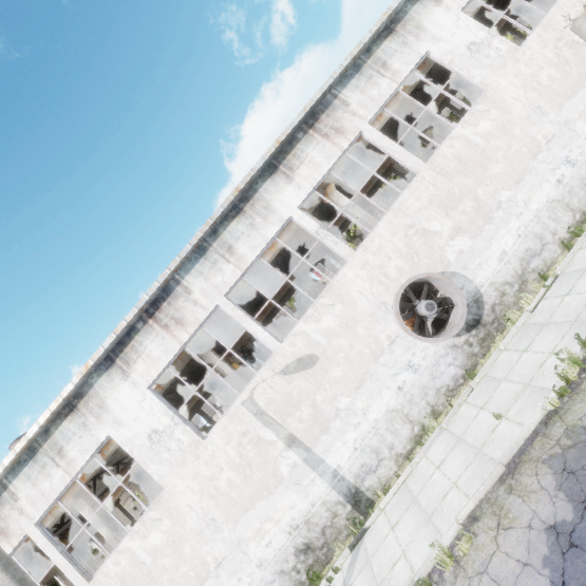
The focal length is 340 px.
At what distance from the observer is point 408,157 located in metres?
12.2

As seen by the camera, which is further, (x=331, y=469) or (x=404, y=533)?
(x=331, y=469)

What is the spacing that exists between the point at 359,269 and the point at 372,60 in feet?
26.4

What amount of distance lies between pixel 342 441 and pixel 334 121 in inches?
442

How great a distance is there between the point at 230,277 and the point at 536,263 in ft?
34.0

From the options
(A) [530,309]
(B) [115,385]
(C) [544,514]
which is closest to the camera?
(C) [544,514]

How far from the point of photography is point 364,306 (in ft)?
38.1

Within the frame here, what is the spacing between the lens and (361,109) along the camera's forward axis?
41.1ft

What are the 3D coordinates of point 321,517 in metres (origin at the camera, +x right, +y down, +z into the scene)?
(0.87, 7.10, 10.81)

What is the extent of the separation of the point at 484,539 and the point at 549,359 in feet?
14.7

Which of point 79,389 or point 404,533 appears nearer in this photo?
point 404,533

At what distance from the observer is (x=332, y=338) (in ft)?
37.7

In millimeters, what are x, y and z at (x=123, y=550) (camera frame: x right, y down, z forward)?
(-5523, 8330, 10805)

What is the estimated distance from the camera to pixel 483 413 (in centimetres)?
930

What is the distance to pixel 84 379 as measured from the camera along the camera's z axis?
451 inches

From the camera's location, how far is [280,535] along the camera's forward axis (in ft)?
35.3

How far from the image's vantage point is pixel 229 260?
11927 mm

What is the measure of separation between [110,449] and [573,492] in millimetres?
15174

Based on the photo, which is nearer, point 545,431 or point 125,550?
point 545,431

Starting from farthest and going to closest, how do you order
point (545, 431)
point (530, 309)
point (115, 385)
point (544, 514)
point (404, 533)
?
point (115, 385), point (530, 309), point (404, 533), point (545, 431), point (544, 514)

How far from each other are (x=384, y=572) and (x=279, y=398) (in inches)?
202

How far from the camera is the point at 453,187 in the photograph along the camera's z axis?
12.1 meters

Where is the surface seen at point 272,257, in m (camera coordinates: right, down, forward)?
(-0.93, -1.60, 15.00)
